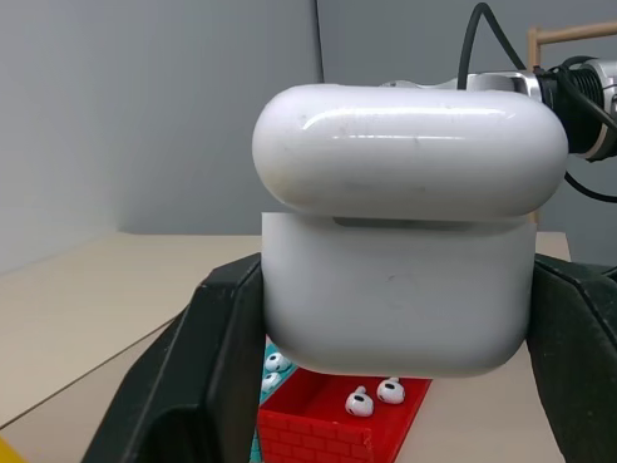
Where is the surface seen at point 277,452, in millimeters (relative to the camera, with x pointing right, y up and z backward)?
(-17, -122, -269)

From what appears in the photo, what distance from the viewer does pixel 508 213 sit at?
76 millimetres

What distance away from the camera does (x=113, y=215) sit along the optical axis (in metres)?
0.97

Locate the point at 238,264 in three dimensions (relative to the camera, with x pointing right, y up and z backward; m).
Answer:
(-0.013, -0.006, -0.092)

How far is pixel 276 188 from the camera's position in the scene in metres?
0.08

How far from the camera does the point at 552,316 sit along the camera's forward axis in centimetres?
7.9

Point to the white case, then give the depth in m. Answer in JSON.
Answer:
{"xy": [399, 245], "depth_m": 0.083}

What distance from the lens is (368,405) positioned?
300mm

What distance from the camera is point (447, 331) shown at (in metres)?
0.08

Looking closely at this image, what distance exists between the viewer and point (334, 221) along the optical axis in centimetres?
8.4

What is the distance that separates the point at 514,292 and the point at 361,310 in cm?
2.6

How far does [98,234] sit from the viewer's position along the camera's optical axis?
0.94 meters

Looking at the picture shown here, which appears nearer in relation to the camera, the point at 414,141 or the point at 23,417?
the point at 414,141

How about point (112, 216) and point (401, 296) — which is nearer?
point (401, 296)

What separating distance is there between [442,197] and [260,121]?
30 millimetres

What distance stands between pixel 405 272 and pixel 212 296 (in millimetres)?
32
